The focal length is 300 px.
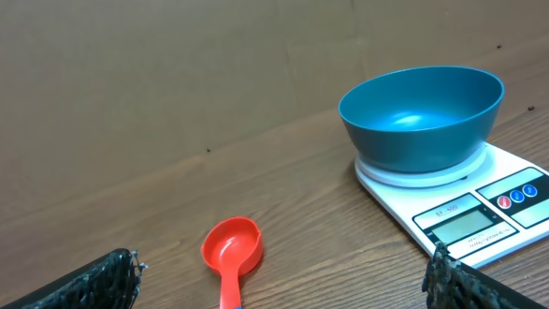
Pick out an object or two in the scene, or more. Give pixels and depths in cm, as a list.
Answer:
- white scale (490,207): 27.5 cm
- bright blue bowl (422,116): 39.9 cm

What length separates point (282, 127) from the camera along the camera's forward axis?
24.05 inches

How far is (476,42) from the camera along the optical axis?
0.646 m

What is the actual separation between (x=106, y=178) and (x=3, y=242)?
0.607ft

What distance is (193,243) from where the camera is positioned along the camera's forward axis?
0.382m

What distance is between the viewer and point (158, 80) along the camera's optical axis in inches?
21.62

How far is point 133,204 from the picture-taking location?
51.4 centimetres

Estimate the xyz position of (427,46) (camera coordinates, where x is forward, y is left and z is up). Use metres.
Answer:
(0.627, -0.322, 0.227)

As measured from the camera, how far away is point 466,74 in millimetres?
350

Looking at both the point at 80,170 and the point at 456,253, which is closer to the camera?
the point at 456,253

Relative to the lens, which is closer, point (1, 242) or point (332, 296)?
point (332, 296)

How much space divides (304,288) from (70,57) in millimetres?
513

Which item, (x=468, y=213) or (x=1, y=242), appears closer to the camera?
(x=468, y=213)

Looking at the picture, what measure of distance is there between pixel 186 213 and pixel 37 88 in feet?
1.106

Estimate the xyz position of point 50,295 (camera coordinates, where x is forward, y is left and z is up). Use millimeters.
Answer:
(66, 48, -30)

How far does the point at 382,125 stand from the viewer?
40.7 cm

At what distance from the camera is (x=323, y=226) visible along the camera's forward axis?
34.3 centimetres

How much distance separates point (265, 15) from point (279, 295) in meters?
0.460
